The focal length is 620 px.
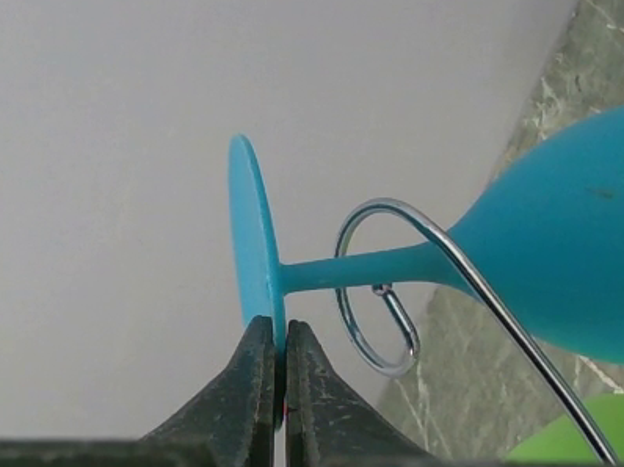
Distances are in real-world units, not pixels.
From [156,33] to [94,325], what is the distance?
220 millimetres

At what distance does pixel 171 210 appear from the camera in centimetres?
43.8

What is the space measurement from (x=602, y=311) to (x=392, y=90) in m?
0.339

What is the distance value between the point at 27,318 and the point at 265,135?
0.704ft

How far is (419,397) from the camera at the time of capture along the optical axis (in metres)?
0.628

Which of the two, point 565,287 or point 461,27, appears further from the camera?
point 461,27

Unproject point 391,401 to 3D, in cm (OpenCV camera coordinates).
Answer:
(8.6, 18.4, 66.6)

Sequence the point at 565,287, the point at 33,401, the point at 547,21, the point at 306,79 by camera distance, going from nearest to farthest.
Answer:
the point at 565,287 < the point at 306,79 < the point at 33,401 < the point at 547,21

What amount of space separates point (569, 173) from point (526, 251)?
2.3 cm

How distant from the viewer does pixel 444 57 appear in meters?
0.477

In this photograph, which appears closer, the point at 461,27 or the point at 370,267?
the point at 370,267

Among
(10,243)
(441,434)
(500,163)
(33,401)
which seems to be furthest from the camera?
(441,434)

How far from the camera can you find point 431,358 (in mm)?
616

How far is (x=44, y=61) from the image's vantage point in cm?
34.9

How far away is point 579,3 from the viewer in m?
0.500

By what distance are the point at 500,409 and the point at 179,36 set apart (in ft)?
1.334

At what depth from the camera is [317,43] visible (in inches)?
16.65

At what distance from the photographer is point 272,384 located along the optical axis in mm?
103

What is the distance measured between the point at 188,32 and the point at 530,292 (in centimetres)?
29.1

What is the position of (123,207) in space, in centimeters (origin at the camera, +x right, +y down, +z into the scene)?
(-13.0, -1.8, 42.0)

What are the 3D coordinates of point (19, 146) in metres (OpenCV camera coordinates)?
(-0.177, -0.053, 0.367)

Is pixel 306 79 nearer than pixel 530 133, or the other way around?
pixel 306 79

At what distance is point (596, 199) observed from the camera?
15.4 centimetres
